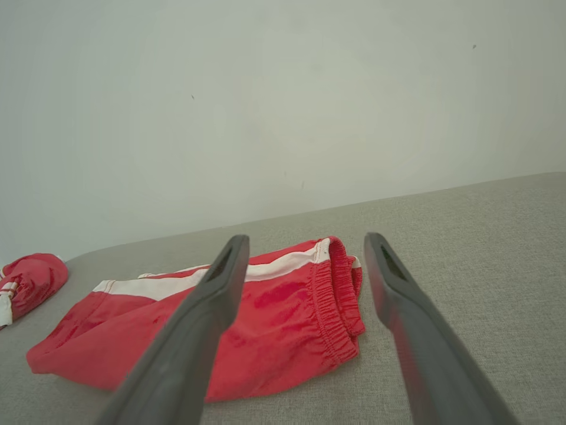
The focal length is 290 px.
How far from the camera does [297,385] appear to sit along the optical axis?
0.700ft

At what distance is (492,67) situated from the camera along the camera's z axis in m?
0.497

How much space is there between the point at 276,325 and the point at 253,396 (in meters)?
0.056

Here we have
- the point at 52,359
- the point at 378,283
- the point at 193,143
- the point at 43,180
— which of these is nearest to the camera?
the point at 378,283

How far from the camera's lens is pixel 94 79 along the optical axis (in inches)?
28.09

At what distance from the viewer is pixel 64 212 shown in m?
0.889

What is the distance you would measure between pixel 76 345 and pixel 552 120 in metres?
0.794

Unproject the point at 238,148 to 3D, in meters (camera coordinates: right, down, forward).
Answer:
(-0.098, -0.143, 0.684)

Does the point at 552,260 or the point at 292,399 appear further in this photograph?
the point at 552,260

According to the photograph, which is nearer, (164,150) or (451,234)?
(451,234)

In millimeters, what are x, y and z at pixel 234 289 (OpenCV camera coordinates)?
(-15, 24, 92)

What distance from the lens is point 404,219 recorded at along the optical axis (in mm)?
378

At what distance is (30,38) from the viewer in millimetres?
716

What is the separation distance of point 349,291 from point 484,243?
0.170 metres

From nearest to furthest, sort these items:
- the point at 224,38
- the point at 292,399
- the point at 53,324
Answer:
the point at 292,399 < the point at 53,324 < the point at 224,38

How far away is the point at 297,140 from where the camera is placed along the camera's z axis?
2.110ft

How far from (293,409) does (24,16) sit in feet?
3.140

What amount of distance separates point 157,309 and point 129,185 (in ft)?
1.914

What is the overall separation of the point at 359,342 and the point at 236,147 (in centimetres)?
54.9

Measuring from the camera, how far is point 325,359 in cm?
20.1

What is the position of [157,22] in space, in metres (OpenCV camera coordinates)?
(-0.250, -0.380, 0.632)

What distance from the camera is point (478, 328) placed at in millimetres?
202
